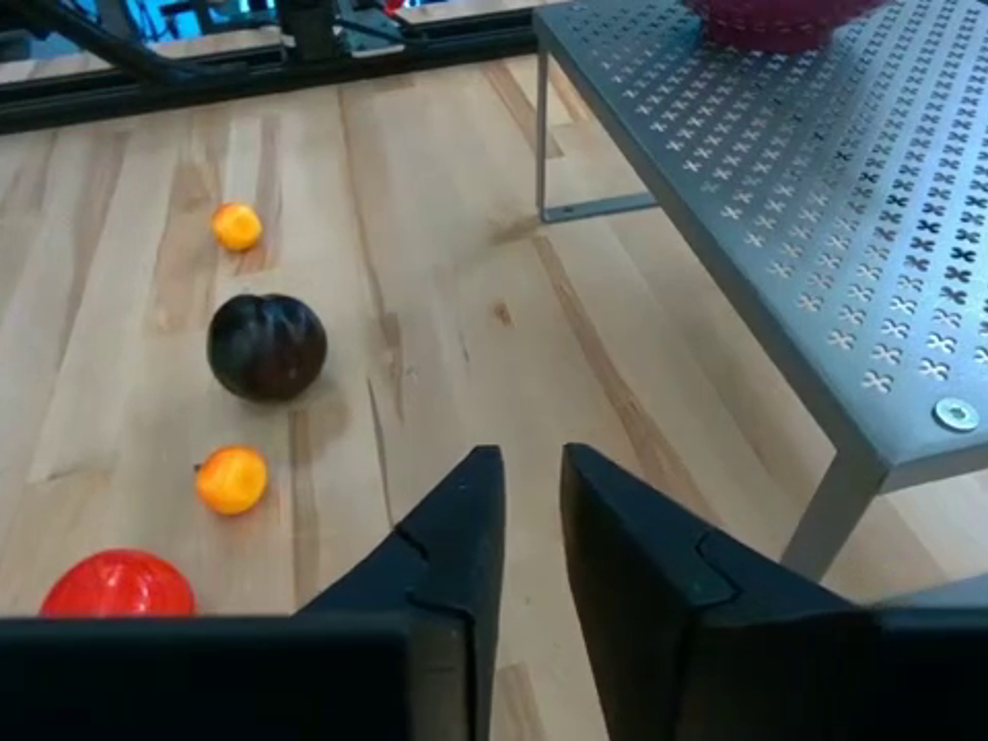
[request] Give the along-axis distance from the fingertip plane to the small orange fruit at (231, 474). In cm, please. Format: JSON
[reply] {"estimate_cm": 17.0}
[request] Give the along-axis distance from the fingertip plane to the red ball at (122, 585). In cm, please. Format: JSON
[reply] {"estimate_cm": 10.7}
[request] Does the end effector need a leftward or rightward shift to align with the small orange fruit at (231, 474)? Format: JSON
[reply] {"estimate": "left"}
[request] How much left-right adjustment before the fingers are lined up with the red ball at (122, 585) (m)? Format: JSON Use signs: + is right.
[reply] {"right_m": -0.144}
